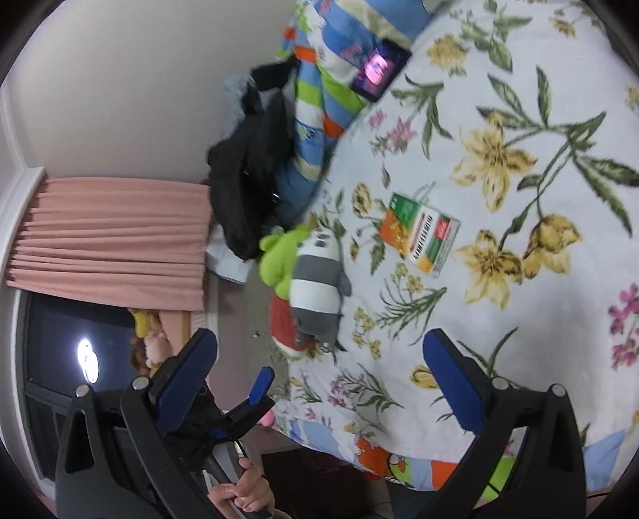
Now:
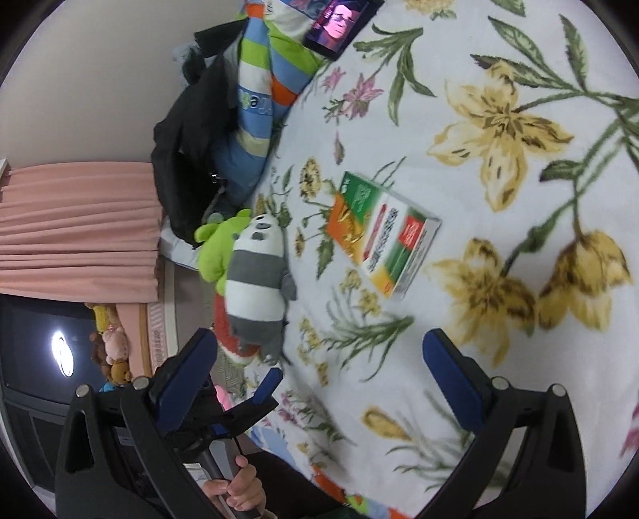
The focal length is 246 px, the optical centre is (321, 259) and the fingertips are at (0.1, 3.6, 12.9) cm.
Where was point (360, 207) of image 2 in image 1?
[406, 216]
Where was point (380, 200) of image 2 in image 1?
[420, 211]
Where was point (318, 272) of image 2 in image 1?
[372, 269]
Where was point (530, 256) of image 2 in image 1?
[514, 235]
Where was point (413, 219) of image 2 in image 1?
[442, 221]
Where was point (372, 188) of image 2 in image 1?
[414, 204]
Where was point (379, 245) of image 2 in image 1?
[421, 240]
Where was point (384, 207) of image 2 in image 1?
[423, 215]
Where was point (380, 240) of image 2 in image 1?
[421, 237]
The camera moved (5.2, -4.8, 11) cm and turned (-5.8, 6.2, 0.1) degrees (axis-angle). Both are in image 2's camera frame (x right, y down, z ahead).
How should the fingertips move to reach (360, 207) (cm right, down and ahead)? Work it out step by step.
Match in image 1: (406, 216)
Lens distortion: too large to triangulate
Depth ≈ 26.0 cm
Right of the camera ≈ 4.3 cm
Down from the camera ≈ -5.7 cm
From the fingertips = (right, down, depth) - fingertips = (4.3, -5.7, 26.0) - (0.1, 3.6, 12.9) = (4.2, -9.3, 13.1) cm
Is that point where the fingertips would close? no
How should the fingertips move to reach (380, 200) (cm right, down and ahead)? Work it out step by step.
Match in image 1: (420, 211)
Lens distortion: too large to triangulate
Depth ≈ 23.3 cm
Right of the camera ≈ 5.8 cm
Down from the camera ≈ -5.9 cm
From the fingertips = (right, down, depth) - fingertips = (5.8, -5.9, 23.3) - (0.1, 3.6, 12.9) = (5.7, -9.5, 10.4) cm
Is that point where the fingertips would close? no
